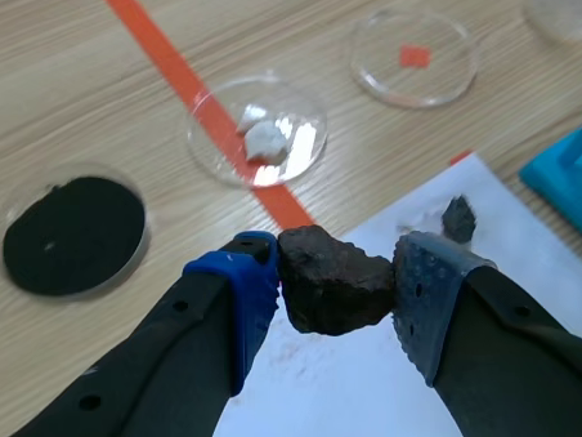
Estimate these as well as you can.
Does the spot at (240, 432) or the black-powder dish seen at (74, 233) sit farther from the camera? the black-powder dish seen at (74, 233)
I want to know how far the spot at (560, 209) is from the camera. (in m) 0.303 meters
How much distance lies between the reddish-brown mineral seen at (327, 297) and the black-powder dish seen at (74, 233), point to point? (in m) 0.215 meters
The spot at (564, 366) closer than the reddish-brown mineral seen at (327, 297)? yes
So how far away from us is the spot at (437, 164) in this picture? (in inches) 12.9 inches
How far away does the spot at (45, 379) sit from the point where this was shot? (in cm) 25.5 centimeters
